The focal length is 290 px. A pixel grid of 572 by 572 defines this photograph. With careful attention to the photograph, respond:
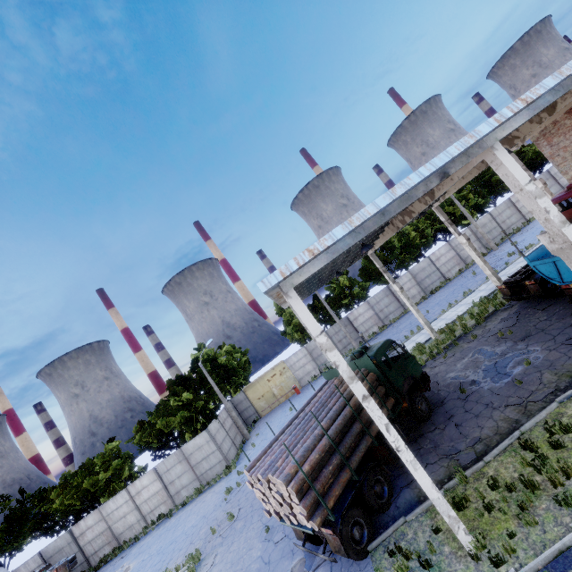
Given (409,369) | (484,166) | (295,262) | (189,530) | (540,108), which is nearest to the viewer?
(295,262)

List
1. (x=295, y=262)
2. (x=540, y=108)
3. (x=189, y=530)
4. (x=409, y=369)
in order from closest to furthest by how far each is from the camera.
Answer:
1. (x=295, y=262)
2. (x=540, y=108)
3. (x=409, y=369)
4. (x=189, y=530)

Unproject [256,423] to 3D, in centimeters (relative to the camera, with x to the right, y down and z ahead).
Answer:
(-338, 1547, 3225)

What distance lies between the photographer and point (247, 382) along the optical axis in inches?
1646

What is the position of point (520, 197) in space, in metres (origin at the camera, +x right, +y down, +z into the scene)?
(6.60, -2.48, 8.05)

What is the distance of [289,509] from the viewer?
8617mm

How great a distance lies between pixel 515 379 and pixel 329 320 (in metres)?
25.0

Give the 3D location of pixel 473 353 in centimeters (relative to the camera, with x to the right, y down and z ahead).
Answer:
(998, 360, 1524)

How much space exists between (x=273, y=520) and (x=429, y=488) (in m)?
9.66

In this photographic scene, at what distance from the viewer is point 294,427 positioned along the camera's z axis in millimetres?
11203

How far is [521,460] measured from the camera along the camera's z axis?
312 inches

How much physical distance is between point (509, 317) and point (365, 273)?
2029cm

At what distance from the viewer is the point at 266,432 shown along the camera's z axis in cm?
2655

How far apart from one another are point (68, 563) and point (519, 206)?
53.1 m

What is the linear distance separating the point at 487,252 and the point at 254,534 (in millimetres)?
35809

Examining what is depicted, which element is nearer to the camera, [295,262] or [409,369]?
[295,262]

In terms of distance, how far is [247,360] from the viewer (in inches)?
1827

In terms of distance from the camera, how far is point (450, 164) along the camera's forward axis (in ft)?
25.2

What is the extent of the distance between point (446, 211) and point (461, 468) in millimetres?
36719

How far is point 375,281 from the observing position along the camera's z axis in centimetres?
3597

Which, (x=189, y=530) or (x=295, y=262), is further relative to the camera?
(x=189, y=530)

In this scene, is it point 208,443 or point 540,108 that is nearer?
point 540,108

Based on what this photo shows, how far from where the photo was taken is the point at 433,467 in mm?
10008
